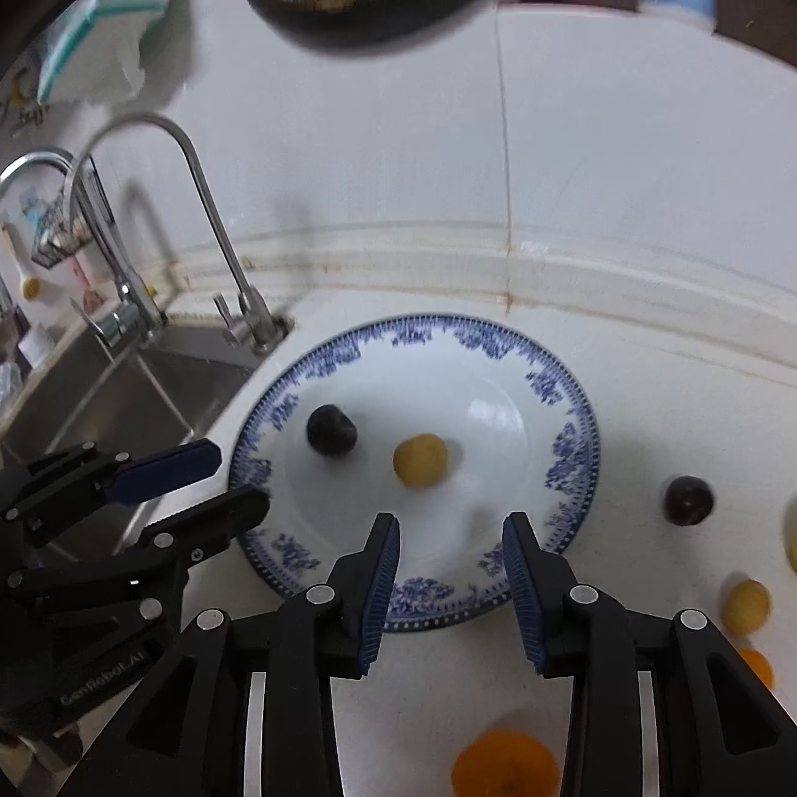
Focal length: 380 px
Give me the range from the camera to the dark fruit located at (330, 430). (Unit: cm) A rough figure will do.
22 cm
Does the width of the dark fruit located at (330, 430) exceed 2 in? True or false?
false
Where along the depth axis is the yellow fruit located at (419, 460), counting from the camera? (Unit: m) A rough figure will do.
0.19 m
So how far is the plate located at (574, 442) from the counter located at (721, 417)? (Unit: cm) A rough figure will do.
12 cm
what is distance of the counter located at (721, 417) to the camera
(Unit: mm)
212 mm
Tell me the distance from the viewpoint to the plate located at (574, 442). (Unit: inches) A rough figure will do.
8 in
